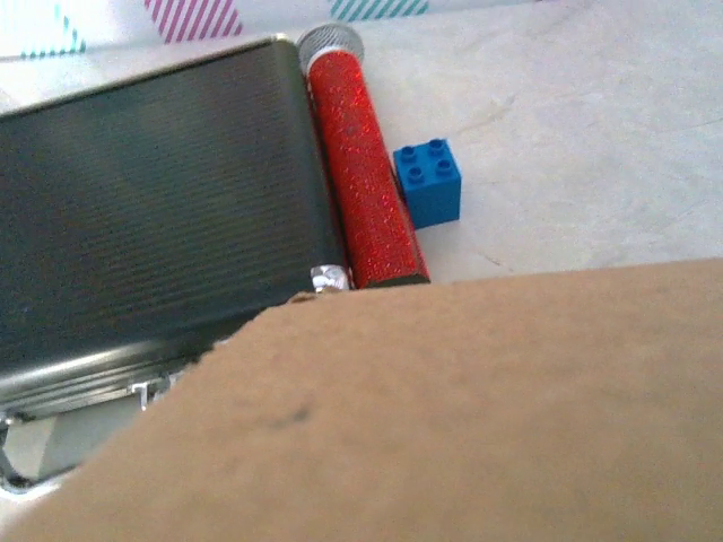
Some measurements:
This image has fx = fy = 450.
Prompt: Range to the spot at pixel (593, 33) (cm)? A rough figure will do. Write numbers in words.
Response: thirty-three centimetres

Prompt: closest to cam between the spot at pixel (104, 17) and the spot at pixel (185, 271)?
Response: the spot at pixel (185, 271)

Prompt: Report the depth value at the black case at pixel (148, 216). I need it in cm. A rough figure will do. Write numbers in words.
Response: twenty-two centimetres

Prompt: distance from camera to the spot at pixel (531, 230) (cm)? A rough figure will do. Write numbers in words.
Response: twenty-six centimetres

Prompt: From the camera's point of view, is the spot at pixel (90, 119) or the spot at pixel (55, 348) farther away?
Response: the spot at pixel (90, 119)

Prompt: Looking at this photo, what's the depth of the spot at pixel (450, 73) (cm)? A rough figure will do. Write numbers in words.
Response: thirty-four centimetres

